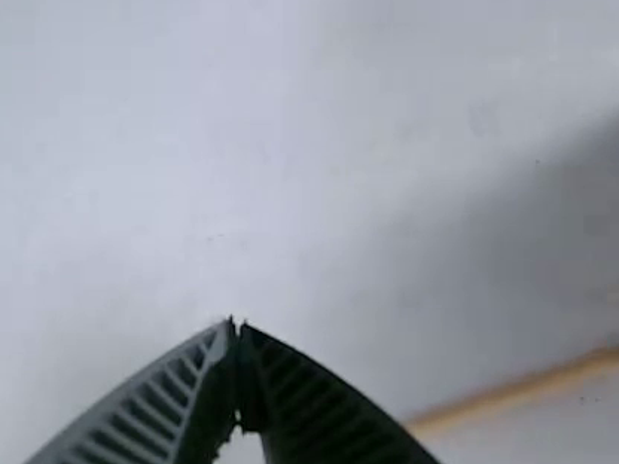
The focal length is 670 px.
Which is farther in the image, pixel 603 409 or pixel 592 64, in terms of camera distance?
pixel 592 64

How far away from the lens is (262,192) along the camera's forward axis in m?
0.24

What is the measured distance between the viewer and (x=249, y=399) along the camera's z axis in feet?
0.39

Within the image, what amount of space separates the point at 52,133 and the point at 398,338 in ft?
0.58

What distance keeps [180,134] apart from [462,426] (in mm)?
151

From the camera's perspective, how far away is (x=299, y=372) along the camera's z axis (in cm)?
11.6

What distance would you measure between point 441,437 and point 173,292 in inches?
3.85

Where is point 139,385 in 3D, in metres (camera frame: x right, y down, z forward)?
(-0.028, 0.025, 0.109)

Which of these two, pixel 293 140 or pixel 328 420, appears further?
pixel 293 140

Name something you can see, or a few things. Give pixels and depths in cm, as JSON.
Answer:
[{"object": "chopstick", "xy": [587, 369], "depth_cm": 17.9}]

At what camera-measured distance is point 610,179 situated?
205 millimetres

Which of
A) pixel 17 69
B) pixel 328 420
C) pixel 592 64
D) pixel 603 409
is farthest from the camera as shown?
pixel 17 69

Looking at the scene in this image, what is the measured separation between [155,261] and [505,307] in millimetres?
117

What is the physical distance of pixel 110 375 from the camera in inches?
8.47

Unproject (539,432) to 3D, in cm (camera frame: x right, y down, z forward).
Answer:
(5.8, 5.0, 17.5)

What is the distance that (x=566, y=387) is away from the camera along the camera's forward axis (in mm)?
179

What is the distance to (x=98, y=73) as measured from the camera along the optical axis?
0.29 m

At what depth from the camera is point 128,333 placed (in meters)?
0.22
